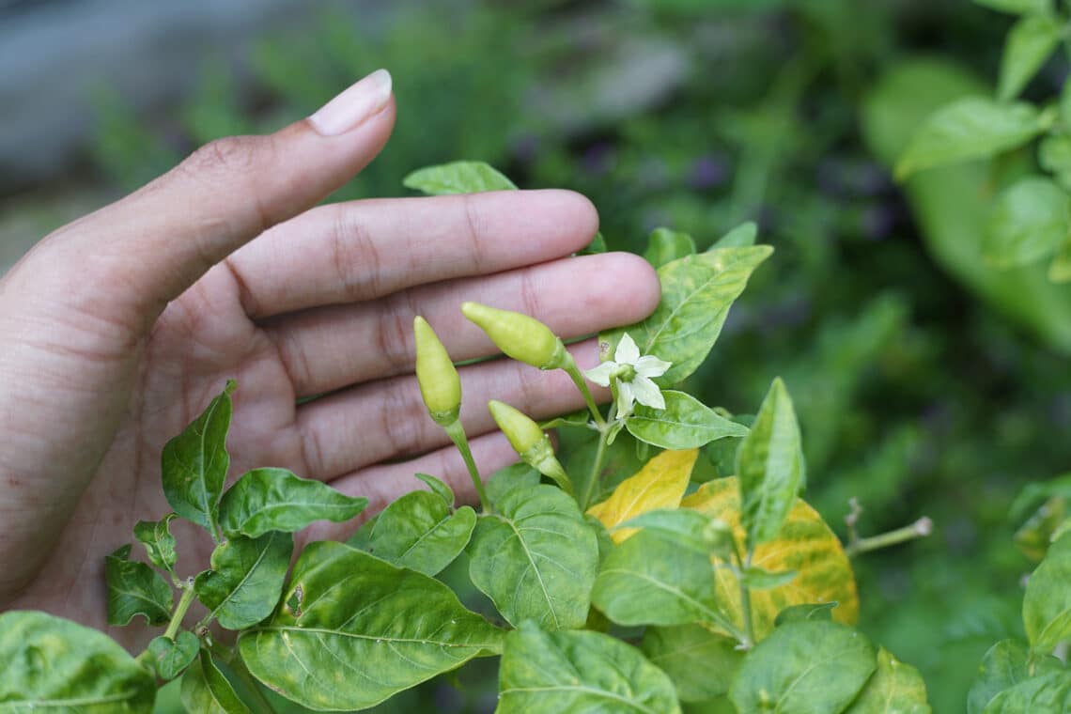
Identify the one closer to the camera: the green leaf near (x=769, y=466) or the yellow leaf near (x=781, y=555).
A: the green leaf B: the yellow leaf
A
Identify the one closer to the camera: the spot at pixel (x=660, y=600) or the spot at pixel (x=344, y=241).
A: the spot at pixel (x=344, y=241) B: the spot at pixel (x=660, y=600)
B
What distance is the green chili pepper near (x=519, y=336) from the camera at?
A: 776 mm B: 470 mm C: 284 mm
C
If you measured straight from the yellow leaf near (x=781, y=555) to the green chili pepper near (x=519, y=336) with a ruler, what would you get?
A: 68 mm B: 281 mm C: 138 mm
A
